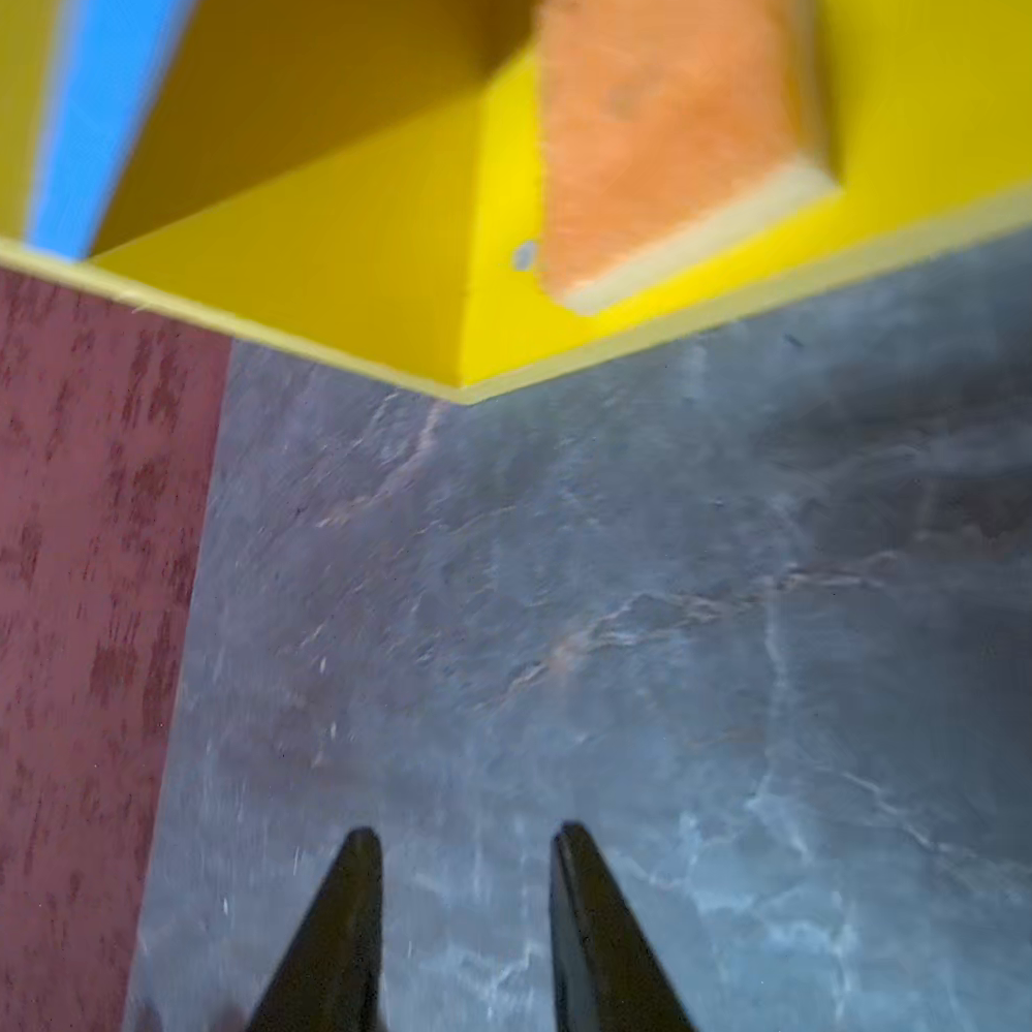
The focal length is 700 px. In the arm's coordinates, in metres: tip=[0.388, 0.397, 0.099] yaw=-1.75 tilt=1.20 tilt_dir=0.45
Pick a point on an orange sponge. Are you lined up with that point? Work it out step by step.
Orange sponge: at (665, 81)
Where the gripper would land if lowered vertically: (795, 835)
Gap right in the picture ≈ 0.020 m, ignoring height (the point only appears left of the landing spot because of the viewpoint)
Gap up in the picture ≈ 0.148 m
Picture right, in the arm's axes = (cos(yaw), sin(yaw)) = (cos(-1.75), sin(-1.75)) = (-0.178, -0.984)
Picture up, in the arm's axes = (-sin(yaw), cos(yaw)) = (0.984, -0.178)
Move = gap right × picture right + gap up × picture up = 0.020 × (-0.178, -0.984) + 0.148 × (0.984, -0.178) = (0.142, -0.046) m
New position = tip + move = (0.388, 0.397) + (0.142, -0.046) = (0.530, 0.351) m
Distance to move = √(0.142² + (-0.046)²) = 0.149 m
Lined up (within 0.02 m)? 0.149 ≥ 0.02, so no
